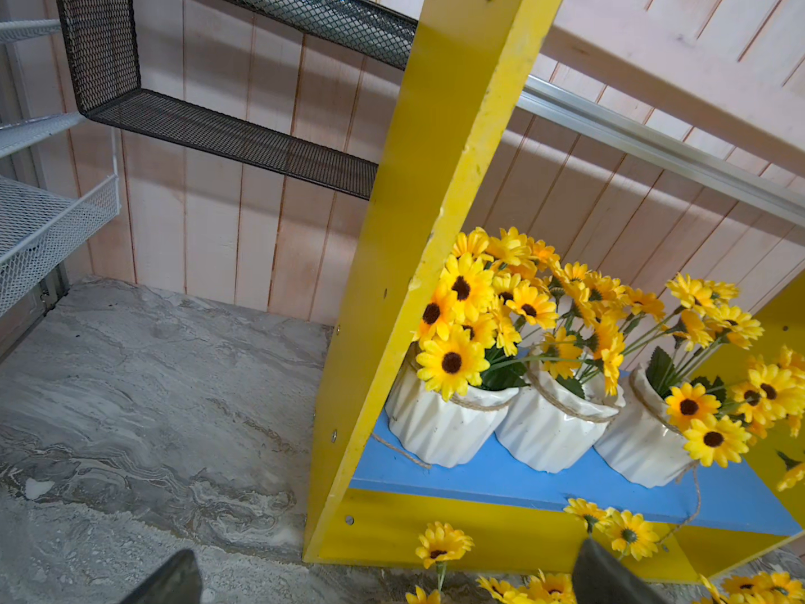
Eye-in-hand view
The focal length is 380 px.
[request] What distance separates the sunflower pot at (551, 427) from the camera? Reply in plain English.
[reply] It's 304 millimetres away.
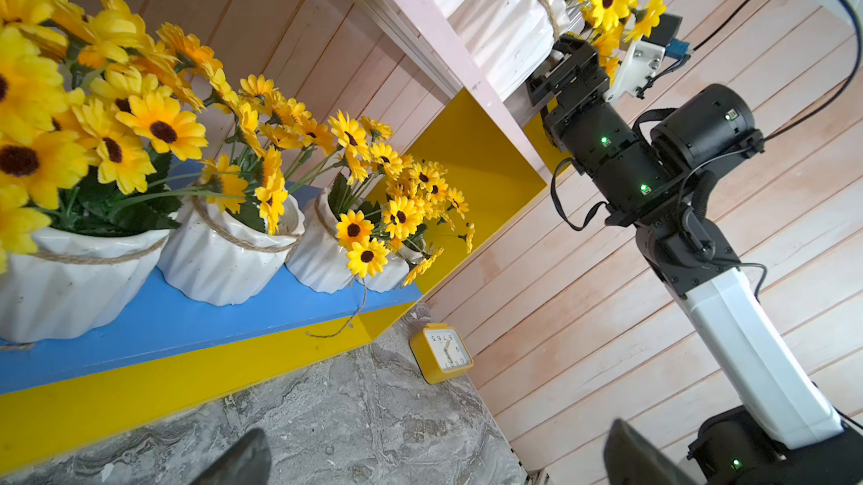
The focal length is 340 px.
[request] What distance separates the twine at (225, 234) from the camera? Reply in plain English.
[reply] It's 242 millimetres away.
